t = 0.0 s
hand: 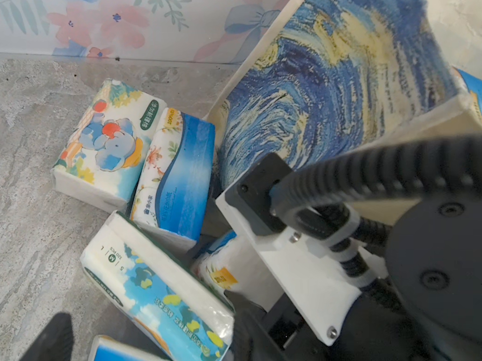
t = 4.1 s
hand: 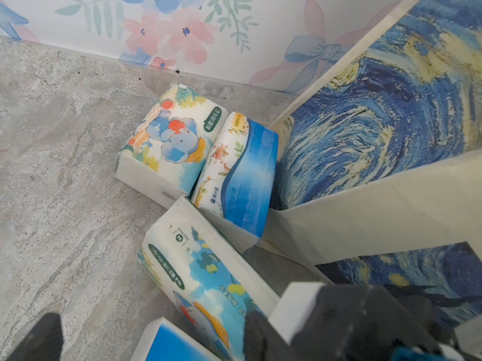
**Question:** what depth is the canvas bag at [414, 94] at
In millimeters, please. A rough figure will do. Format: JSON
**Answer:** {"estimate_mm": 280}

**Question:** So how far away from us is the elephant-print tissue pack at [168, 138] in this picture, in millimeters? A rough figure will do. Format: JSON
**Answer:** {"estimate_mm": 354}

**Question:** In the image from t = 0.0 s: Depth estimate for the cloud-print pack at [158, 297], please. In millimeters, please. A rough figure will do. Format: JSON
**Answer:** {"estimate_mm": 265}

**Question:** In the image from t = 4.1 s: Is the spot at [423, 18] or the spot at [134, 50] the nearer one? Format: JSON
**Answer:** {"estimate": "spot at [423, 18]"}

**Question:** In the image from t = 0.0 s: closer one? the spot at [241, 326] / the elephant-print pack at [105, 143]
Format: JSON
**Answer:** {"estimate": "spot at [241, 326]"}

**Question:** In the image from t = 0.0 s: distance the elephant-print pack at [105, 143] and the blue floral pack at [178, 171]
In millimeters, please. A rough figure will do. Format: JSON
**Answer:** {"estimate_mm": 90}

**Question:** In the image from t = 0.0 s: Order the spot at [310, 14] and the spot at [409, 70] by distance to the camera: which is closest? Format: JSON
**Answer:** {"estimate": "spot at [409, 70]"}

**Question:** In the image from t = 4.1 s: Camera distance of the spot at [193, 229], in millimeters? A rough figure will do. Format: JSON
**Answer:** {"estimate_mm": 286}

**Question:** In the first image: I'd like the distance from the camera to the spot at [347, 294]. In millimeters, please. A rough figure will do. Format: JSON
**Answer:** {"estimate_mm": 183}

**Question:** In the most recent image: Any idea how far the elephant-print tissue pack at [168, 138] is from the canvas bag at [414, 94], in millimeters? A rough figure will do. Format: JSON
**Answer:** {"estimate_mm": 225}

